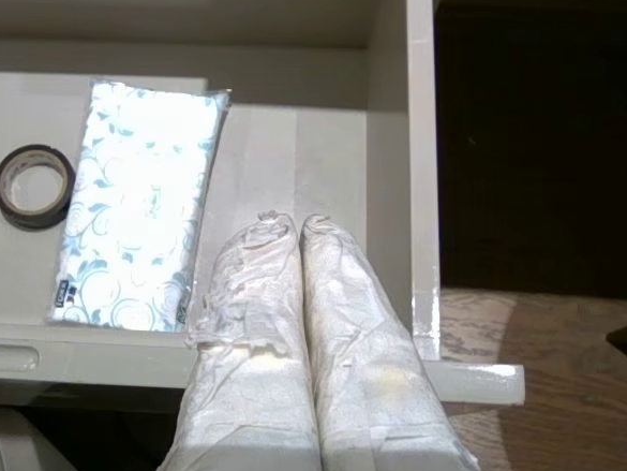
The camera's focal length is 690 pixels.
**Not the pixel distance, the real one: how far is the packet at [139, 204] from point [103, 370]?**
22 centimetres.

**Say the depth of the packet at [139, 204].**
50 centimetres.

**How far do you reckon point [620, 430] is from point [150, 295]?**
69 centimetres.

